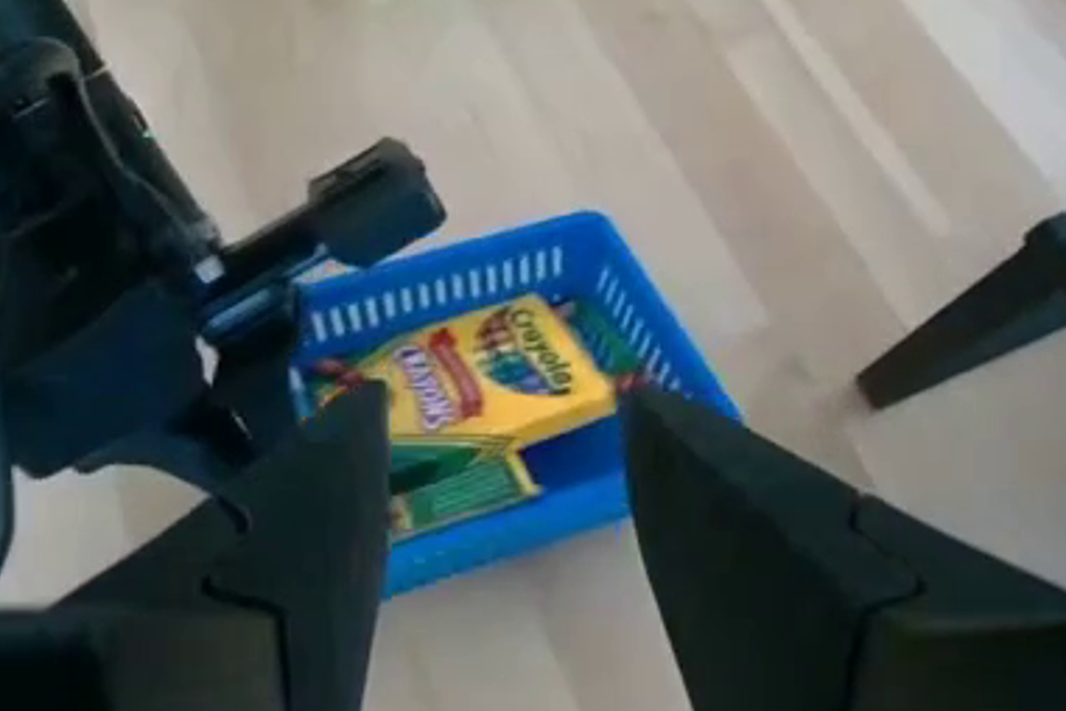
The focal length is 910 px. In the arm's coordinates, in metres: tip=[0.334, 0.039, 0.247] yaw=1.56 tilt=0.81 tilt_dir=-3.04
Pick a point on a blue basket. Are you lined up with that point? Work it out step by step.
Blue basket: pixel (563, 258)
Going straight down, the gripper lands at: (542, 609)
Error right in the picture ≈ 0.015 m
Error up in the picture ≈ 0.125 m
Picture right, in the arm's axes = (cos(yaw), sin(yaw)) = (cos(1.56), sin(1.56)) = (0.011, 1.000)
Picture up, in the arm's axes = (-sin(yaw), cos(yaw)) = (-1.000, 0.011)
Move = error right * picture right + error up * picture up = 0.015 * (0.011, 1.000) + 0.125 * (-1.000, 0.011) = (-0.125, 0.016) m
New position = tip + move = (0.334, 0.039) + (-0.125, 0.016) = (0.209, 0.055) m
Length of the move = sqrt((-0.125)^2 + 0.016^2) = 0.126 m
Lined up (within 0.02 m)? 0.126 >= 0.02, so no
